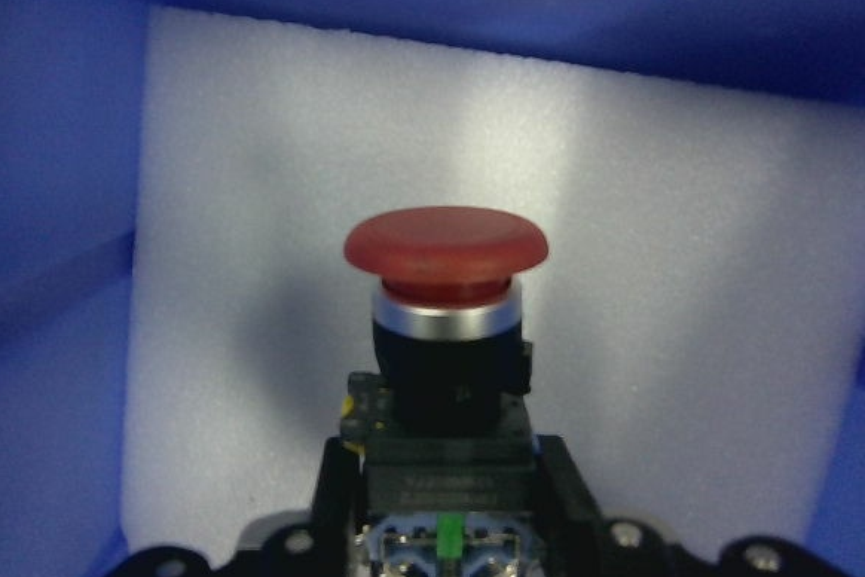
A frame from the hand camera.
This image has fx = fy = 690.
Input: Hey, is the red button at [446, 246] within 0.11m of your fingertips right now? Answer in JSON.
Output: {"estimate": true}
